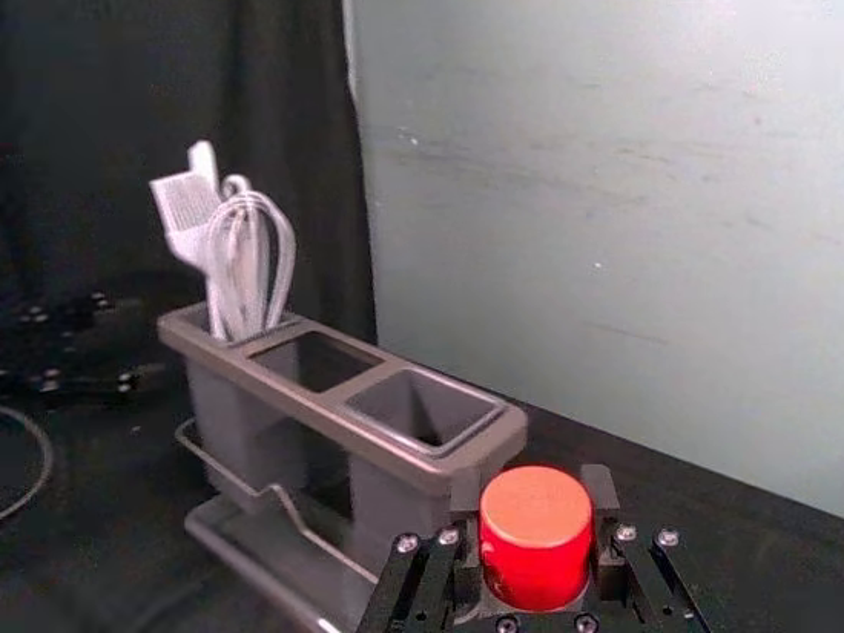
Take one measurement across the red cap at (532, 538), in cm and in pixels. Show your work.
Real size ≈ 2.4 cm
Edges: (481, 538), (591, 538)
Size in pixels = 591 - 481 = 110 px
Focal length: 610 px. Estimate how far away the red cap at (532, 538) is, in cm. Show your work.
Distance from the camera = focal length · real size / size in pixels = 610 · 2.4 / 110 = 13.3 cm
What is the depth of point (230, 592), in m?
0.372
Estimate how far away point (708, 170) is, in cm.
71.4
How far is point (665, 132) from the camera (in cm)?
72.8
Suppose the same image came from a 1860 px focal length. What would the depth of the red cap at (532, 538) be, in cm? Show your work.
Distance from the camera = focal length · real size / size in pixels = 1860 · 2.4 / 110 = 40.6 cm
